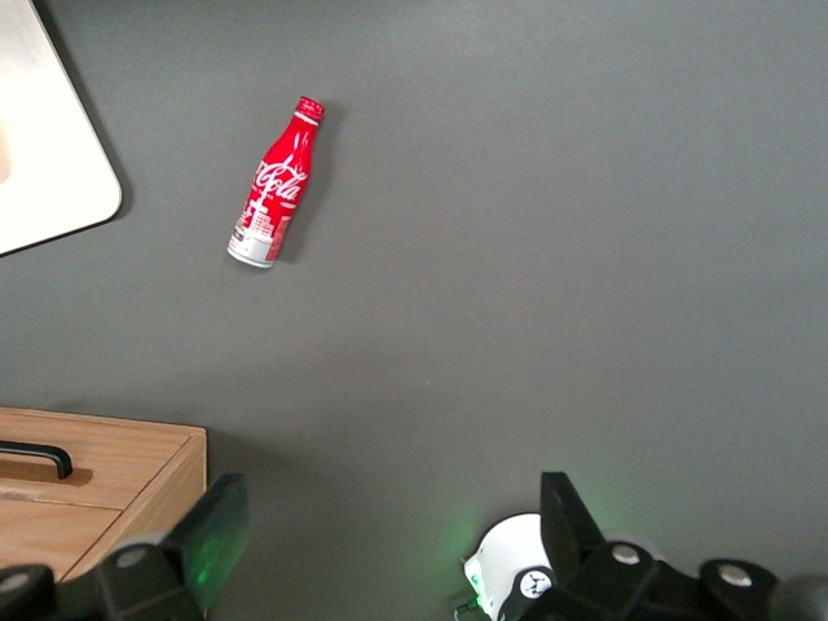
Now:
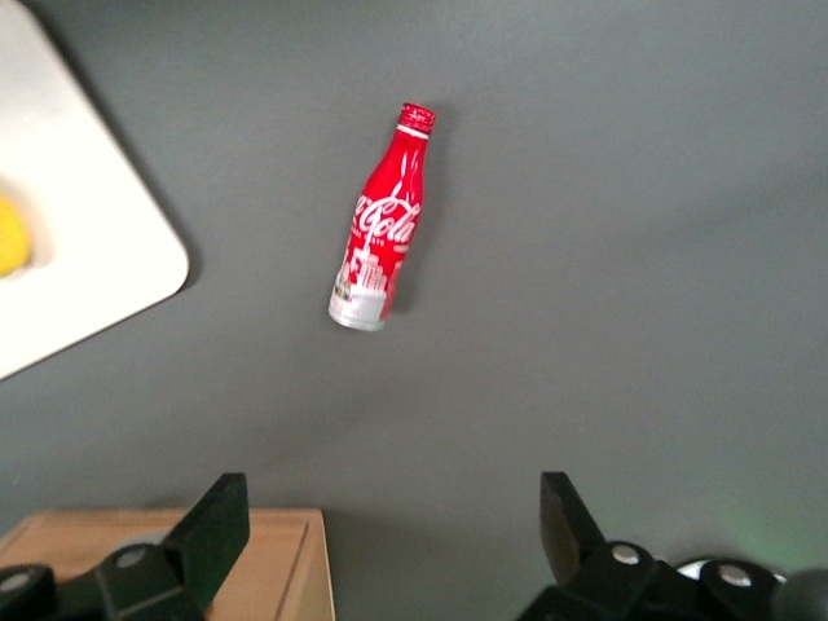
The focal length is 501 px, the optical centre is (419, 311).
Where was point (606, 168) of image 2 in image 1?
[455, 170]
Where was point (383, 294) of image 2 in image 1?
[270, 239]
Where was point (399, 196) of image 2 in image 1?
[290, 164]
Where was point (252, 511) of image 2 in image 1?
[147, 422]
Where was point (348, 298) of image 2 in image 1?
[242, 238]
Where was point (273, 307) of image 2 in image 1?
[186, 243]
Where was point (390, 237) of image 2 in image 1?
[278, 194]
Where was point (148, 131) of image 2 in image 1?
[104, 88]
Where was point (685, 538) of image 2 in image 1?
[512, 495]
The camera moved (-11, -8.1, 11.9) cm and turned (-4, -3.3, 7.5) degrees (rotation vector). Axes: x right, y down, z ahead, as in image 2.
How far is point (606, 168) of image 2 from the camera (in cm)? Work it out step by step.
Same point in image 1: (455, 170)
Lens distortion: small
Without the rotation = (455, 170) rotated by (4, 3.3, -7.5) degrees = (464, 125)
Shift in x = 464 − 606 = -142 px
Pixels from centre = 464 − 419 = 45 px
Depth = (focal length × move right − pixels from centre × move ahead) / shift = (501 × (-11) − 45 × 11.9) / (-142) = (-5511 − 535.5) / (-142) = -6046.5 / (-142) = 42.6 cm
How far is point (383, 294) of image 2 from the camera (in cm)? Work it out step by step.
Same point in image 1: (270, 239)
Lens distortion: small
Without the rotation = (270, 239) rotated by (4, 3.3, -7.5) degrees = (289, 223)
Shift in x = 289 − 383 = -94 px
Pixels from centre = 289 − 419 = -130 px
Depth = (focal length × move right − pixels from centre × move ahead) / shift = (501 × (-11) − (-130) × 11.9) / (-94) = (-5511 − (-1547)) / (-94) = -3964 / (-94) = 42.2 cm
